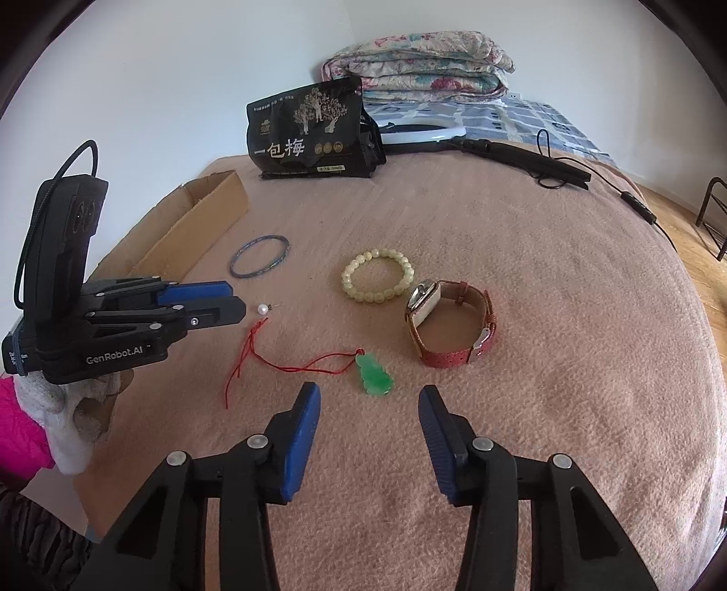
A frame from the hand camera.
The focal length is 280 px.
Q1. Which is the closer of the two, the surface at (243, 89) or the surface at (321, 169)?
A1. surface at (321, 169)

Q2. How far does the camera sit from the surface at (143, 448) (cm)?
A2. 15.8

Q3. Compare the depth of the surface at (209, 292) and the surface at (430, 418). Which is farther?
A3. surface at (209, 292)

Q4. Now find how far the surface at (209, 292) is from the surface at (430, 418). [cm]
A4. 17.5

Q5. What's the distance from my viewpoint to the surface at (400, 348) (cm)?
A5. 18.0

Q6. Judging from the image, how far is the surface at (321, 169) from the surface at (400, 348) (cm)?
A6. 32.2

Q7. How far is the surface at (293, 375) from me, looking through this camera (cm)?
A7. 18.1

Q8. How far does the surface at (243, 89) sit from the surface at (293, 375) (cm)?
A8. 90.9

